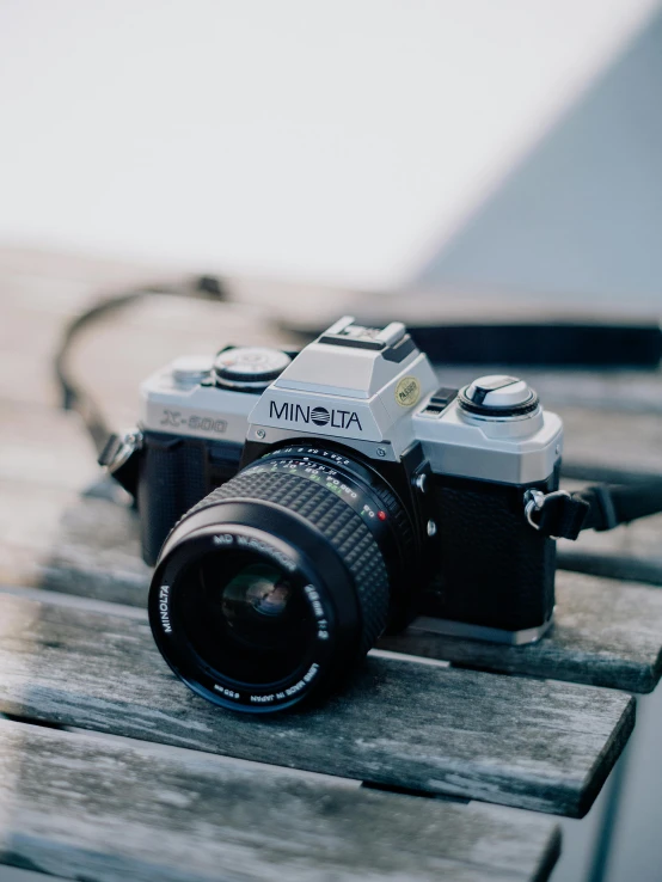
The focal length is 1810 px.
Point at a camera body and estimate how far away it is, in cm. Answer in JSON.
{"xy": [391, 442], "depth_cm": 53.8}
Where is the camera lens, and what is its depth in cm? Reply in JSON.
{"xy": [281, 580], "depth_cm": 52.8}
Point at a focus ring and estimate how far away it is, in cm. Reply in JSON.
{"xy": [331, 528], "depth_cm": 50.8}
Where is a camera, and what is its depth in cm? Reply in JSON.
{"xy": [335, 510], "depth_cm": 51.6}
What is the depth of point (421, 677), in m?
0.548
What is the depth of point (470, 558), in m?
0.559
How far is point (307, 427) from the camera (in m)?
0.545
